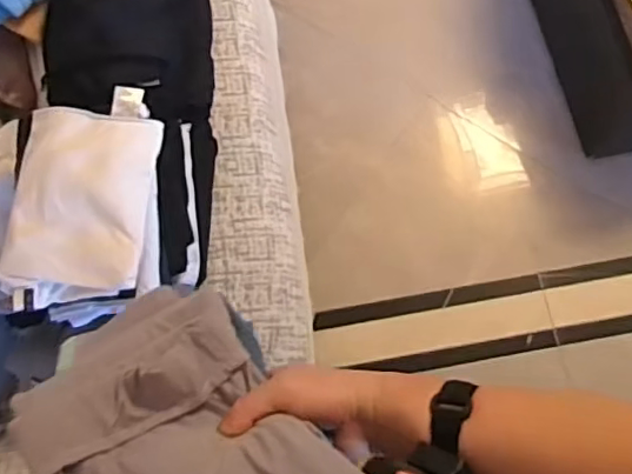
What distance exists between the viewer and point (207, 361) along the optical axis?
493 mm

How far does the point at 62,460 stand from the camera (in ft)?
1.53

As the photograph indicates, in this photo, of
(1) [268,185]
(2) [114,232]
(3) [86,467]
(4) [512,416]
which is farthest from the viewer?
(1) [268,185]

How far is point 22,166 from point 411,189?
35.56 inches

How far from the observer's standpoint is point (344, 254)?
59.79 inches

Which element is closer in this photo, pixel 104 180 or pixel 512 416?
pixel 512 416

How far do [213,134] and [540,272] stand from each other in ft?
2.68

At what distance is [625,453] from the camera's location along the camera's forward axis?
379mm

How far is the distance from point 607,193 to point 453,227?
15.06 inches

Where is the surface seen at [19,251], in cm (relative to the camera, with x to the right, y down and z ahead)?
(-37.6, 1.6, 85.2)

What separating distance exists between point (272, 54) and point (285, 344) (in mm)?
677

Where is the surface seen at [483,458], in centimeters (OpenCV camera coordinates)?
(10.7, 13.9, 42.2)

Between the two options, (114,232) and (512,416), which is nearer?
(512,416)

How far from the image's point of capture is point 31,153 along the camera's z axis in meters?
0.91

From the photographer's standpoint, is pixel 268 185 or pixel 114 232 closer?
pixel 114 232

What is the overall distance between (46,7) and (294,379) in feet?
2.84

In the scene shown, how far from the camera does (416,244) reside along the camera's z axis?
4.987 ft

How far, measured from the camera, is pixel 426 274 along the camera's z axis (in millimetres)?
1494

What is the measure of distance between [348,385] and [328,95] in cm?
122.4

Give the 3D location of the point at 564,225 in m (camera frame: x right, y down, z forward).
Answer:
(0.580, -0.030, 1.515)

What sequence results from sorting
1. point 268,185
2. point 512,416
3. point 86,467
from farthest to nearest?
point 268,185 > point 86,467 > point 512,416

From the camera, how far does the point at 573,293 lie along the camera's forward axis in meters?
1.49

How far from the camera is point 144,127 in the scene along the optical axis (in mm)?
920
